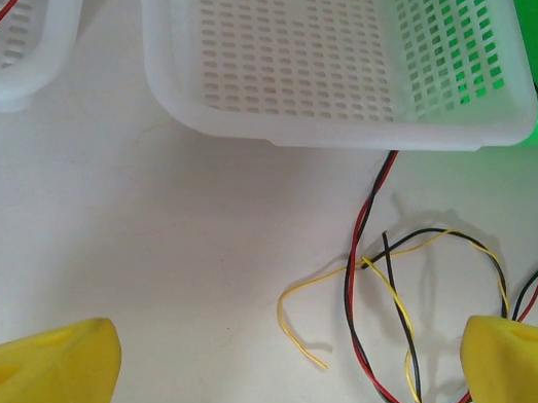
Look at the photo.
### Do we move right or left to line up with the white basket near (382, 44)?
right

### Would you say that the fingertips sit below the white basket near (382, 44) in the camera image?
yes

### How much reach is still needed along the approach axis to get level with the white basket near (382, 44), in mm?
332

